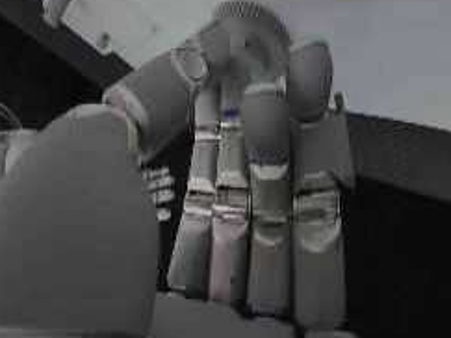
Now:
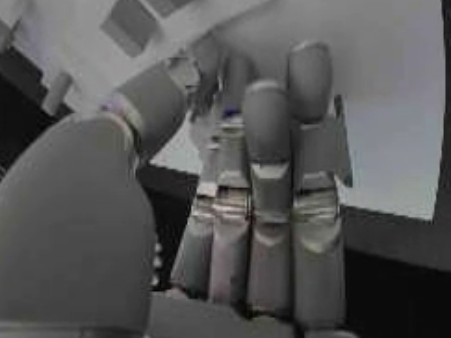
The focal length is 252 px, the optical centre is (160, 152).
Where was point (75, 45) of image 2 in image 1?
out of view
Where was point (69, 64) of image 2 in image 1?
out of view
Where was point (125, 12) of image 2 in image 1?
out of view
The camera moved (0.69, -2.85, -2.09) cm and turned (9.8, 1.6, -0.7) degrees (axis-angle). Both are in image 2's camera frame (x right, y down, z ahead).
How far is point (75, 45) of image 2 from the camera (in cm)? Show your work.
Same point in image 1: out of view, so can't triangulate
Depth ≈ 20.1 cm
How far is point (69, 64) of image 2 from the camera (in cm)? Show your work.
Same point in image 1: out of view, so can't triangulate
Depth ≈ 21.6 cm
